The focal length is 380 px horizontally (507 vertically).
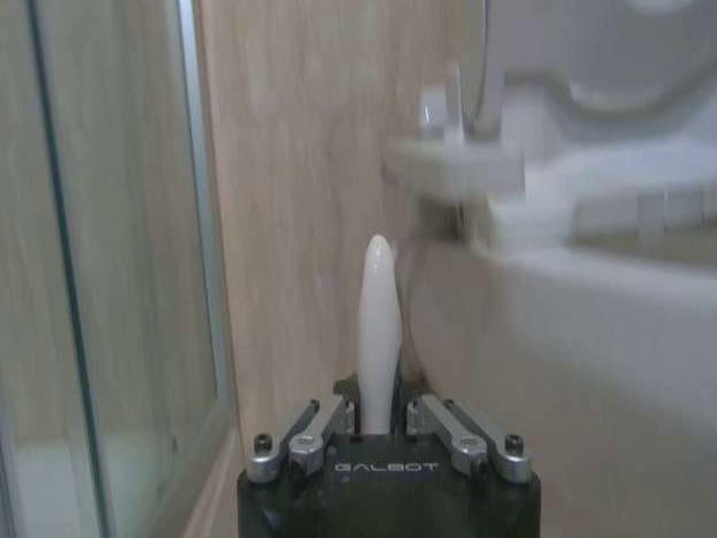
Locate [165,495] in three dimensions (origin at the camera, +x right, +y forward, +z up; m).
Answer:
(-0.299, 0.577, -0.264)

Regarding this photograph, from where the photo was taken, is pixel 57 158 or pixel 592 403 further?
pixel 57 158

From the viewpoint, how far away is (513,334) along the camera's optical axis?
0.342 meters

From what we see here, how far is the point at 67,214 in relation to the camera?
1.424 ft

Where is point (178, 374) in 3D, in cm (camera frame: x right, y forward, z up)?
(-28.4, 59.0, -12.5)

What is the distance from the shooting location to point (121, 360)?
0.524 m

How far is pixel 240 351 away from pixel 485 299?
523 mm

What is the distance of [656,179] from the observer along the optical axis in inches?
16.88

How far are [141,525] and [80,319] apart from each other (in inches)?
8.97

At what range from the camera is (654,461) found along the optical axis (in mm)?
234

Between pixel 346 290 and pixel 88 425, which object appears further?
pixel 346 290

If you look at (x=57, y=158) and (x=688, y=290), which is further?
(x=57, y=158)

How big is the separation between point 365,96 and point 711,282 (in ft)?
2.032

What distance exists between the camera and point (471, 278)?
1.334 feet

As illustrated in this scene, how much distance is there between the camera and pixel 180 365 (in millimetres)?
590

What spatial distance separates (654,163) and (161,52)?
2.305 ft

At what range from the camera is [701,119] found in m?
0.451
